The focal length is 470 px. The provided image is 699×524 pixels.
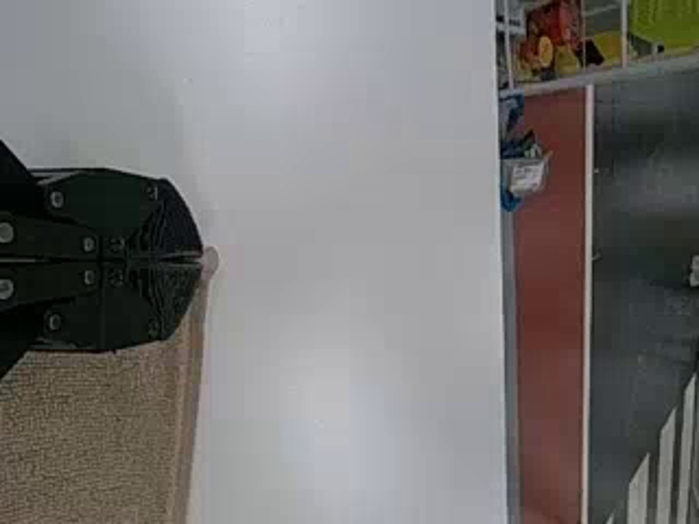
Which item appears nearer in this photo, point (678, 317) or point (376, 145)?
point (376, 145)

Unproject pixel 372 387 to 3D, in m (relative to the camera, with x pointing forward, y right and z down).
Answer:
(0.333, 0.016, 0.088)

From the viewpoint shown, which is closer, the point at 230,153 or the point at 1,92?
the point at 1,92

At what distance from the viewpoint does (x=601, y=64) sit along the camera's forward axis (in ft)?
5.692

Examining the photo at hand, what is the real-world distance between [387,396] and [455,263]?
11.9cm

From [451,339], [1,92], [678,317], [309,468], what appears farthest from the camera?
[678,317]

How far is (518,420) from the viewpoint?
2368mm

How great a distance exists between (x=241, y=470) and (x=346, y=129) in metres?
0.211

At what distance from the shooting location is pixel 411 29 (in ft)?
1.063

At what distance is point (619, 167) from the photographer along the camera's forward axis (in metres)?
3.007

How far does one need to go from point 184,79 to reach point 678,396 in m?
5.882

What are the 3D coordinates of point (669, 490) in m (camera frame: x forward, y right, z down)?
(4.703, 3.249, 2.321)

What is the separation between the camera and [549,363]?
2.539 meters

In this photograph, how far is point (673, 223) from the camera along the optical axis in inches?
160.68

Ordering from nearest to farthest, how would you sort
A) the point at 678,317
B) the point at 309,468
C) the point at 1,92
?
the point at 1,92, the point at 309,468, the point at 678,317

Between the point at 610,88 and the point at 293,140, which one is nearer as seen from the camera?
the point at 293,140

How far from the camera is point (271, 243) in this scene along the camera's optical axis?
268 mm

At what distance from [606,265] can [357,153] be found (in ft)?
10.364

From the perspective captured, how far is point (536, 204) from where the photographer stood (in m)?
2.266

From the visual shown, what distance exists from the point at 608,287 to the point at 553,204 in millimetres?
1024

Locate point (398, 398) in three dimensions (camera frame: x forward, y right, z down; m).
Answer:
(0.353, 0.037, 0.102)

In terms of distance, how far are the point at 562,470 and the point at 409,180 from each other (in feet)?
10.126

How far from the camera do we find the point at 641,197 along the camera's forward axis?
132.77 inches
